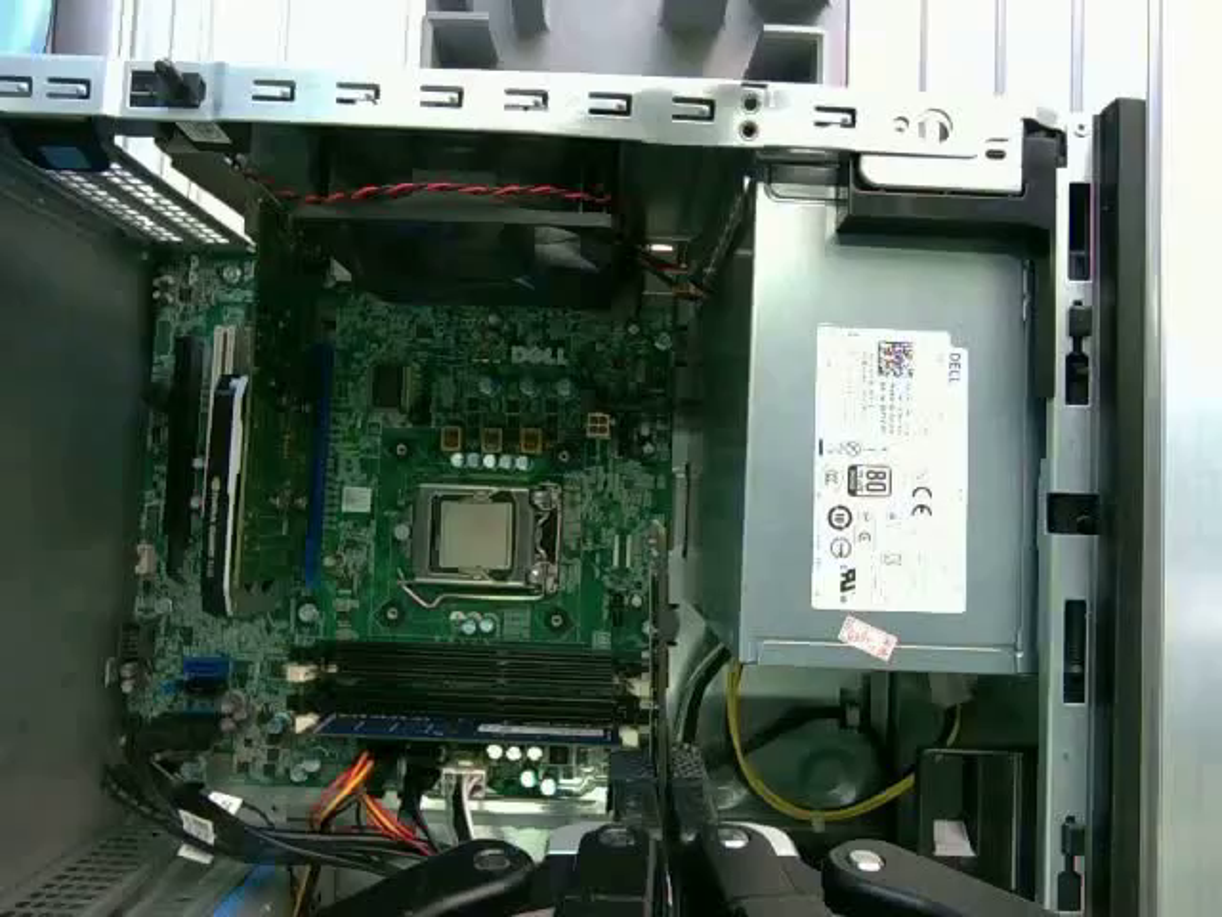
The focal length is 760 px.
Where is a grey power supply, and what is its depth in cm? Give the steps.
Pixel: (888, 461)
Edges: (858, 667), (877, 246)
Size in pixels = √((877 - 858)² + (667 - 246)²) = 421 px
True size ≈ 11.7 cm
Depth = focal length · true size / size in pixels = 760 · 11.7 / 421 = 21.1 cm
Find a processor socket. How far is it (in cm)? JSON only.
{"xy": [472, 533], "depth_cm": 34.1}
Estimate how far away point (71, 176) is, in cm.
27.1
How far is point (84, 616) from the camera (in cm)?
31.6
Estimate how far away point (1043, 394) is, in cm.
20.4
